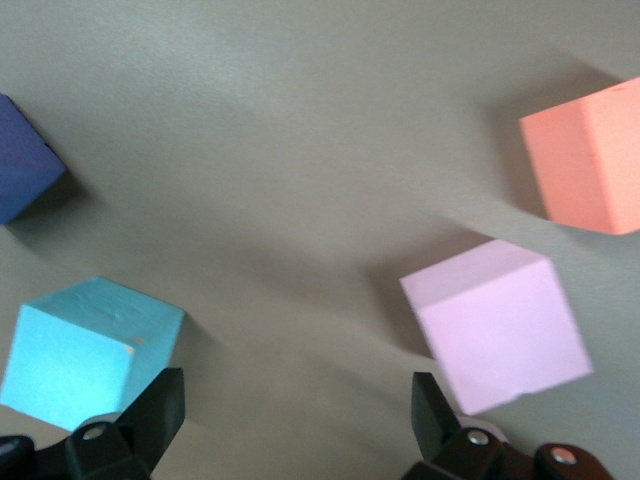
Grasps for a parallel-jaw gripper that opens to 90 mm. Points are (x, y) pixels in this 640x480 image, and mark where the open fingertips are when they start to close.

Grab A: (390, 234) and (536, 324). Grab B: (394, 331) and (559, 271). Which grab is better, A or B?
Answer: B

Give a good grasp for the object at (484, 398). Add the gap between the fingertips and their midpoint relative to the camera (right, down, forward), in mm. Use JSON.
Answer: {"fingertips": [[401, 352], [565, 279]], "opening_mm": 90, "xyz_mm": [81, 37, 198]}

